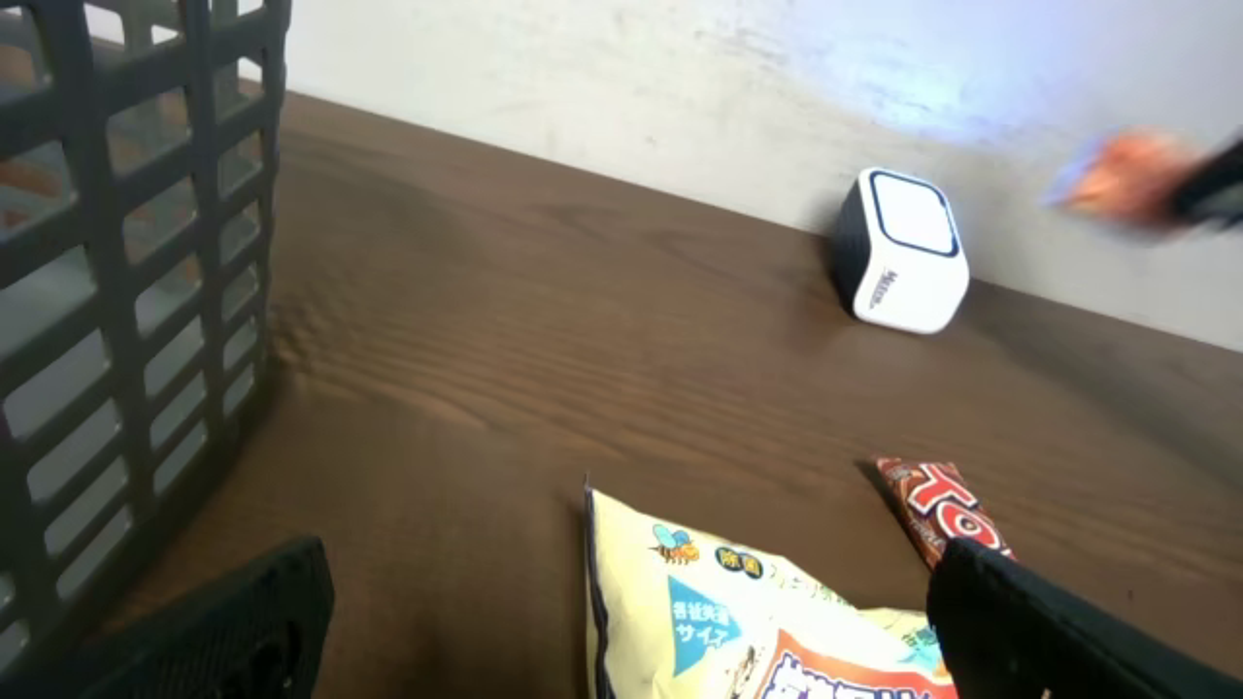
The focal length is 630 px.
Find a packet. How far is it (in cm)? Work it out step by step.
Pixel: (942, 515)
Edges: (907, 533), (970, 492)
Apparent size = √((970 - 907)² + (533 - 492)²) = 75 px
Actual size ≈ 4.1 cm
Distance from the camera = focal length × actual size / apparent size = 630 × 4.1 / 75 = 34.4 cm
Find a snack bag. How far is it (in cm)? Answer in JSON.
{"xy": [713, 622], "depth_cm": 19.9}
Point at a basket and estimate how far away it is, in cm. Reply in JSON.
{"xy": [140, 78], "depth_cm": 12.6}
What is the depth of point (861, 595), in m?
0.29
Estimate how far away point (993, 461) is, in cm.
40.7
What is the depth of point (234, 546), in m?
0.23
